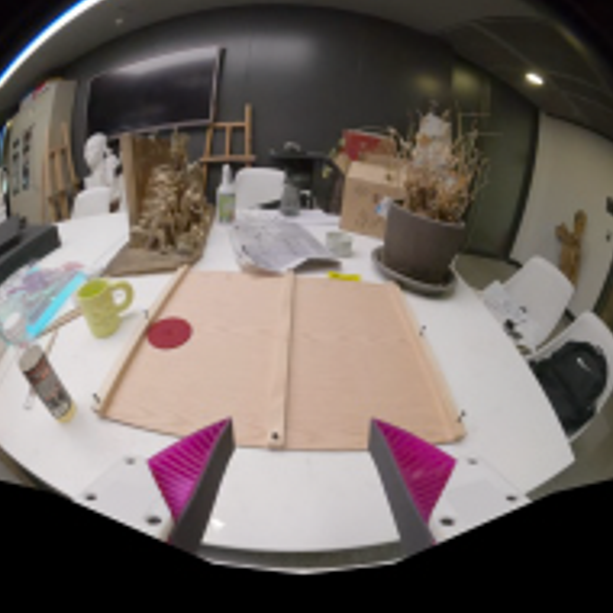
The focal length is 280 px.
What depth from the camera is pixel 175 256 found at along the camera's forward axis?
68.8cm

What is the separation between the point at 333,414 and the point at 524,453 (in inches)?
14.10

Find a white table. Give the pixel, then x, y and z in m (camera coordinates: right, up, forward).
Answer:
(298,501), at (-0.009, -0.230, 0.275)

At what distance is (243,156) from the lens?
2.279 metres

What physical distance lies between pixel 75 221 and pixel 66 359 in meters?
1.239

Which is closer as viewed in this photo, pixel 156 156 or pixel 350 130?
pixel 156 156

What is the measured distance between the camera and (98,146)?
1.710 meters

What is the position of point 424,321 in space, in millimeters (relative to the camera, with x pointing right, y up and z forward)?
(274, -32, 617)

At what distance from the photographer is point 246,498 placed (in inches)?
10.66

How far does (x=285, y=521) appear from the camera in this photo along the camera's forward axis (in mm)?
252

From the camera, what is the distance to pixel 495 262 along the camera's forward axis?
3287 mm

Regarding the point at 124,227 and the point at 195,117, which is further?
the point at 195,117

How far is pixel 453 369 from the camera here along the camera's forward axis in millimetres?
488

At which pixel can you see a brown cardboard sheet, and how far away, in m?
(282, 346), 0.473 m

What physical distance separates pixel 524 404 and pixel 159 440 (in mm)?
649

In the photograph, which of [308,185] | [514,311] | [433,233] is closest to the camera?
[433,233]

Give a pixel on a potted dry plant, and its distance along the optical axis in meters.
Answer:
[424,230], 0.640 meters

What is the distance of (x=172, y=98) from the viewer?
5.898 feet

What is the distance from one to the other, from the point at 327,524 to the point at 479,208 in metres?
3.822

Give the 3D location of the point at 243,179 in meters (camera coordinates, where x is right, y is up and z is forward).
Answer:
(-0.429, 0.879, 1.765)

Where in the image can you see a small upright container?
(46, 382)

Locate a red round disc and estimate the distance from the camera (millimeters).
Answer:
(169,333), 488 millimeters
